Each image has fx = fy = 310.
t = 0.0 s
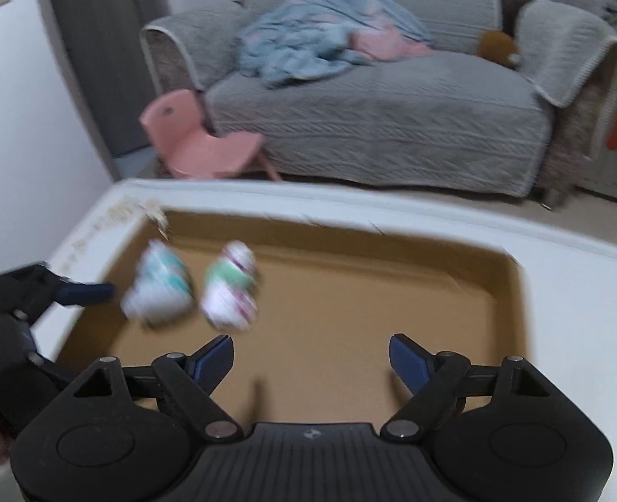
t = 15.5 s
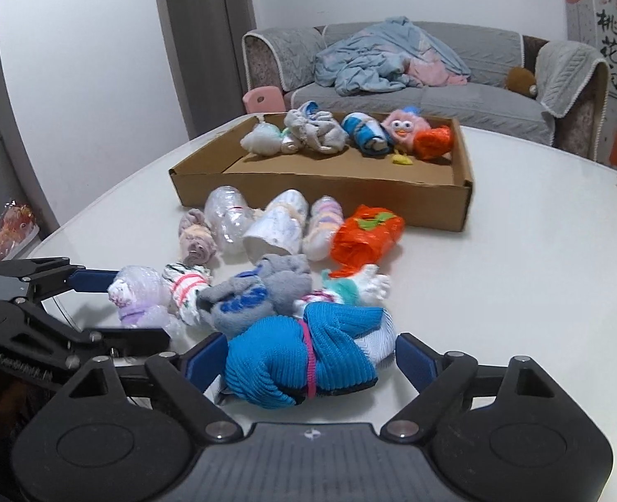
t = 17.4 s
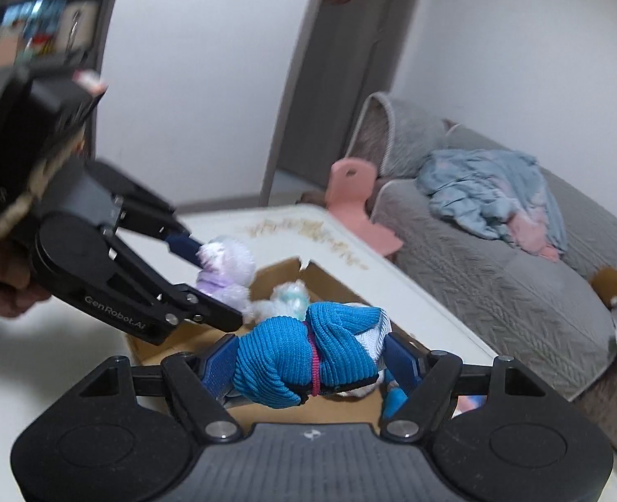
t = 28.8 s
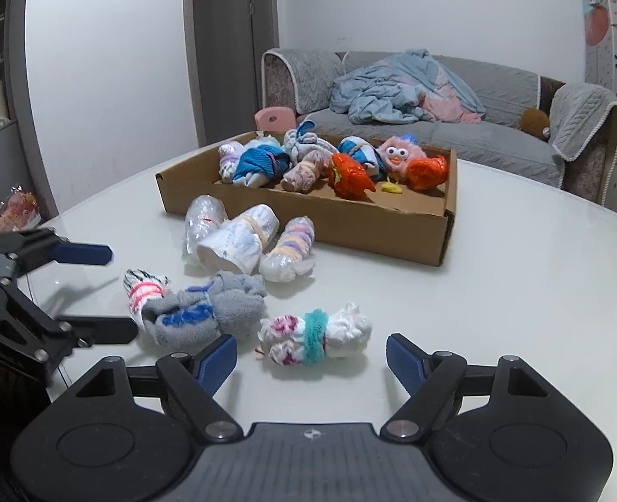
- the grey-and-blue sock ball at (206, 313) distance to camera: 0.160 meters.
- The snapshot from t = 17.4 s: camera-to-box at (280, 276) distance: 0.357 meters.
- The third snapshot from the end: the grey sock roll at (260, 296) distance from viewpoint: 0.178 meters.
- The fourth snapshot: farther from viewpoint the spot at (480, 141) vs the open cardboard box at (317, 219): The spot at (480, 141).
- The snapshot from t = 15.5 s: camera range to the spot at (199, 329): 0.203 meters.
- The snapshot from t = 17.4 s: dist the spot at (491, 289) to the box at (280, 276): 0.899 meters.
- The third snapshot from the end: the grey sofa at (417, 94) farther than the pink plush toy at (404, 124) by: 0.756 meters.
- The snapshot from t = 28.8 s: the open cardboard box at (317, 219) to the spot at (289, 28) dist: 2.201 meters.
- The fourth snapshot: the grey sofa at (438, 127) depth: 1.174 meters.
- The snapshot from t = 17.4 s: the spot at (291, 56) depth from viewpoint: 1.250 meters.
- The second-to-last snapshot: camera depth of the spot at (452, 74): 1.500 meters.
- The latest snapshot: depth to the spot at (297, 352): 0.151 meters.
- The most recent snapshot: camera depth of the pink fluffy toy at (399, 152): 0.370 meters.
